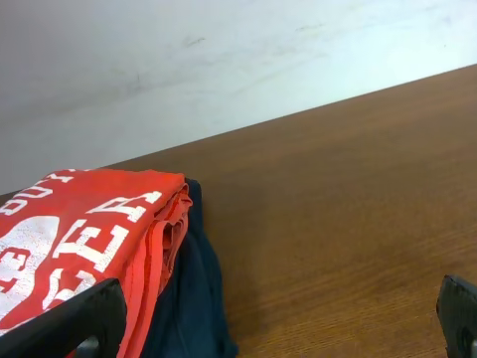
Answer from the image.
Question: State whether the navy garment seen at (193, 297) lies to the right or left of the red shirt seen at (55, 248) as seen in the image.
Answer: right

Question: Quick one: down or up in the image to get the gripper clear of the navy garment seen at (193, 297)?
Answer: up

